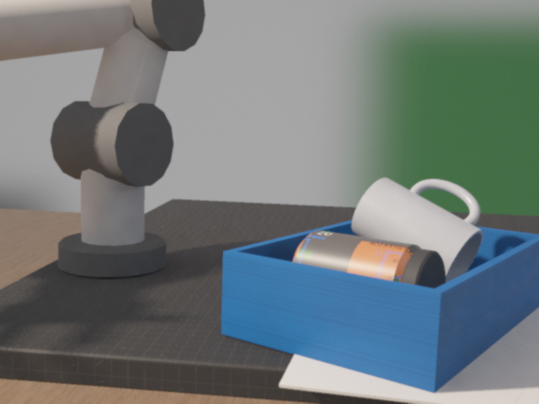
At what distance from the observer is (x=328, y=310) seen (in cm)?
54.7

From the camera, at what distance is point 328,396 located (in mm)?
544

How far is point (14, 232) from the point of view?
183.44 inches

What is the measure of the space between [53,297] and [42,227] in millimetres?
4375

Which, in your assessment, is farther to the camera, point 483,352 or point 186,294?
point 186,294

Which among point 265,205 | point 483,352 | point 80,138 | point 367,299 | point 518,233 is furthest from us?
point 265,205

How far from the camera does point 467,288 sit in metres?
0.54

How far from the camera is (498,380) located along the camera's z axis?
53.0cm

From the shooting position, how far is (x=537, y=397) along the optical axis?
49.9cm

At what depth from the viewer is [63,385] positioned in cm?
221.5

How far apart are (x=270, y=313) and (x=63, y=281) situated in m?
0.31

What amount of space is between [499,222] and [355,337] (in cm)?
84.4

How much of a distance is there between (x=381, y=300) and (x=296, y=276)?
78 millimetres

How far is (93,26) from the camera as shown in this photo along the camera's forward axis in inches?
30.94

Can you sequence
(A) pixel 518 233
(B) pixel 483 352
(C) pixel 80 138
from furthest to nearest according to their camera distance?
(C) pixel 80 138
(A) pixel 518 233
(B) pixel 483 352

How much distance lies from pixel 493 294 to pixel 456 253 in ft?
0.17

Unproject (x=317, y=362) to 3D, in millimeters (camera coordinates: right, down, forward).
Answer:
(38, 129, 554)

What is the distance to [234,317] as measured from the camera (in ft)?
1.98

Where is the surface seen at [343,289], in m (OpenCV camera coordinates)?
(0.057, 0.068, 0.537)

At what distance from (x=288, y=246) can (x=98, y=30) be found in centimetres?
34.3

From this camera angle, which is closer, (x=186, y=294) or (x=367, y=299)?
(x=367, y=299)

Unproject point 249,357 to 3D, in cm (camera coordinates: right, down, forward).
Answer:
(-1.6, 12.8, 56.7)

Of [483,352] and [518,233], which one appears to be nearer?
[483,352]
